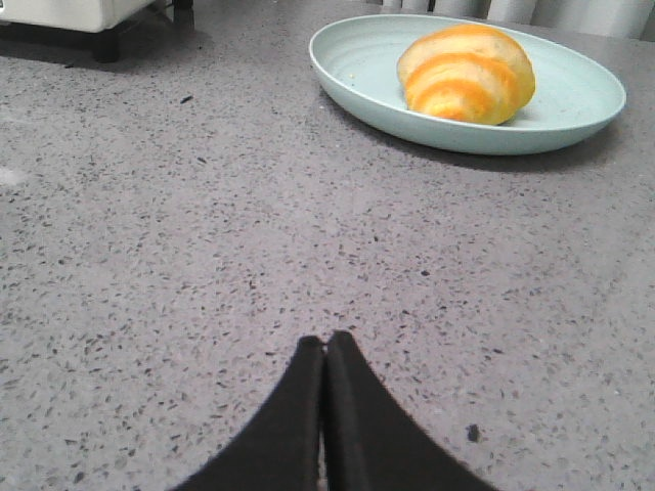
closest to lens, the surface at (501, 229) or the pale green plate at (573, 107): the surface at (501, 229)
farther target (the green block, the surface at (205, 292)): not in the image
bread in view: true
